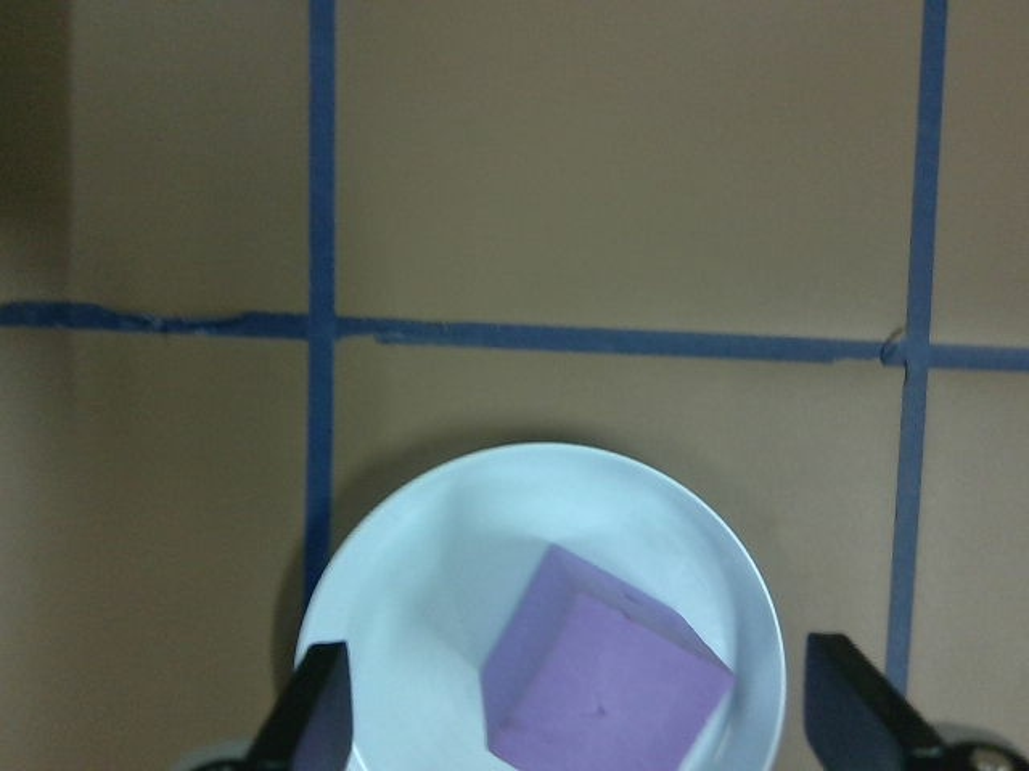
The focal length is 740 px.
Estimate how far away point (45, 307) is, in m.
0.282
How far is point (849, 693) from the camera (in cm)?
12.5
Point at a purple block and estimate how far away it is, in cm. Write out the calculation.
Location: (602, 681)
Edges: (500, 636), (694, 743)
Size in pixels = √((694 − 500)² + (743 − 636)²) = 222 px
True size ≈ 8.0 cm
Depth = focal length × true size / size in pixels = 740 × 8.0 / 222 = 26.7 cm
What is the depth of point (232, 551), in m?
0.291
